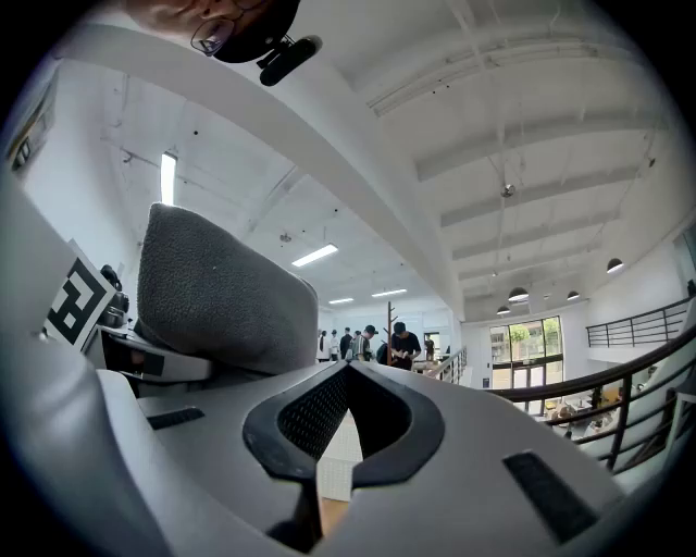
If I'm looking through this camera, how far away is the spot at pixel (472, 247)?
=> 3.75 m.
Which of the spot at pixel (353, 261) or the spot at pixel (248, 183) is the shorter distance from the camera?
=> The spot at pixel (248, 183).
I'm trying to tell which is farther from the camera, the spot at pixel (364, 312) or the spot at pixel (247, 229).
=> The spot at pixel (364, 312).
Find the distance between the spot at pixel (369, 293) and the camera.
=> 6.27 m.
Depth of the spot at pixel (383, 311) from the viewer?
=> 5.85 m.
If you measured straight from the spot at pixel (472, 247) to the spot at pixel (364, 312) with a ruler, what would you get?
=> 4.14 m.
Could you tell me how far apart the spot at pixel (248, 183) and the spot at pixel (369, 293) really are?
=> 5.18 m.
